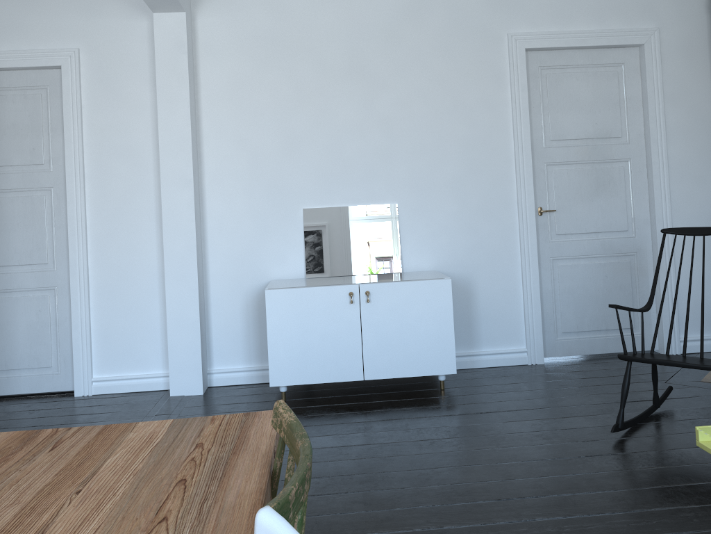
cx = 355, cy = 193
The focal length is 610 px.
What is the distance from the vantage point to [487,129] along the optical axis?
4577mm

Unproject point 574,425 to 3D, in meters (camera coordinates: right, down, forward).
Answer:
(1.17, 1.23, 3.25)

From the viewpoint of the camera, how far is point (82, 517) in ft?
3.38

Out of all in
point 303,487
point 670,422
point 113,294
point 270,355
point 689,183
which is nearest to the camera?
point 303,487

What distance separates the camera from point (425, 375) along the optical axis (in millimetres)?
3932

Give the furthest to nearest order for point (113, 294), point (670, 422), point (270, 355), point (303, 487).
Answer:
1. point (113, 294)
2. point (270, 355)
3. point (670, 422)
4. point (303, 487)

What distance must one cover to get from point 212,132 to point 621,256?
321 cm

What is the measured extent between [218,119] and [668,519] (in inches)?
139

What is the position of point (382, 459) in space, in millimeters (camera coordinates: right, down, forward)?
(132, 1279, 2953)

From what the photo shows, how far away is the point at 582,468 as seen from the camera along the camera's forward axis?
2.73m

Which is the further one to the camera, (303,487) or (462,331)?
(462,331)

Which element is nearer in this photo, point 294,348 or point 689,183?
point 294,348

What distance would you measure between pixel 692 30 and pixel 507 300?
2.52m

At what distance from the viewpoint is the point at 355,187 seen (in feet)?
14.8

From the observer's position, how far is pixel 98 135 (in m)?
4.41

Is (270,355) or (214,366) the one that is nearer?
(270,355)

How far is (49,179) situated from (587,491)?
3.93m

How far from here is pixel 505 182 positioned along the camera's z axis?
15.0ft

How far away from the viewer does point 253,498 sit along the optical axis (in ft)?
3.46

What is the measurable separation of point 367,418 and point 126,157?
2481mm

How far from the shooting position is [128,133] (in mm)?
4416

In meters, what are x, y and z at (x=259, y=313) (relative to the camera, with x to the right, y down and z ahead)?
(-0.70, 0.87, 4.43)

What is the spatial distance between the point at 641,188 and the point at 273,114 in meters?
2.86
